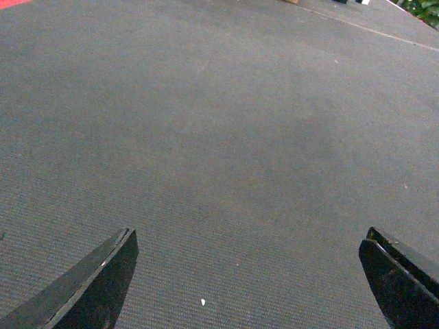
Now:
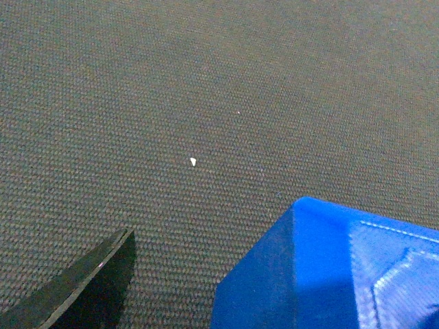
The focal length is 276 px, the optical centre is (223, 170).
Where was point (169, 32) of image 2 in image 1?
[197, 199]
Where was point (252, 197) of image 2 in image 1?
out of view
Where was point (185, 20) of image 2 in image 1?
[209, 189]
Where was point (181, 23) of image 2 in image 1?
[206, 192]
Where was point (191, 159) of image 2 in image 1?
[202, 300]
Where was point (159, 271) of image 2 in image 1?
out of view
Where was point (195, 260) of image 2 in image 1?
out of view
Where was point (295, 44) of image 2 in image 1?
[284, 209]
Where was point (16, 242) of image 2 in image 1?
out of view
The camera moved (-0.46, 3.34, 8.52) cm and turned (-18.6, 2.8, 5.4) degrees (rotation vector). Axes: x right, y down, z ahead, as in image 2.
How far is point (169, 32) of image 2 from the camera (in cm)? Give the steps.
Match in image 1: (197, 199)
Lens distortion: small
Without the rotation = (197, 199) rotated by (18.6, -2.8, -5.4) degrees = (181, 111)
Disparity in y = 111 - 32 = 79 px
Pixels from centre = 111 - 170 = -59 px
Depth = (focal length * move down - pixels from centre * move ahead) / disparity = (276 * 3.34 - (-59) * 8.52) / 79 = (921.84 - (-502.68)) / 79 = 1424.52 / 79 = 18.0 cm
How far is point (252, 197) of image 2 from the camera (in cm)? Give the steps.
Match in image 1: out of view, so can't triangulate
Depth by eye: about 13.1 cm
